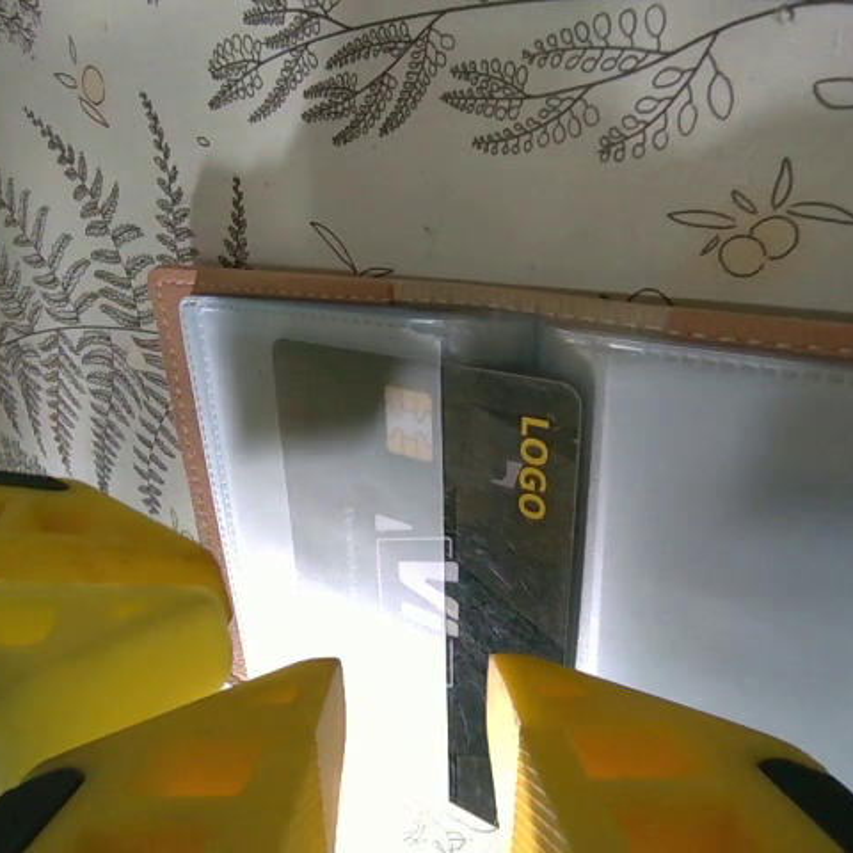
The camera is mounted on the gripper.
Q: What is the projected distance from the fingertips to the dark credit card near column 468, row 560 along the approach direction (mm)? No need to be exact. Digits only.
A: 22
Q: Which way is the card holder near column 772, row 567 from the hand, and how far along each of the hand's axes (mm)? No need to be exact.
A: right 43, up 21, back 2
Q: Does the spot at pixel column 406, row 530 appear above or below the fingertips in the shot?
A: above
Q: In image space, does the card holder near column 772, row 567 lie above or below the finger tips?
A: above
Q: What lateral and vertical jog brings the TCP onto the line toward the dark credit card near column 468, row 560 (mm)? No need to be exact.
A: right 8, up 5
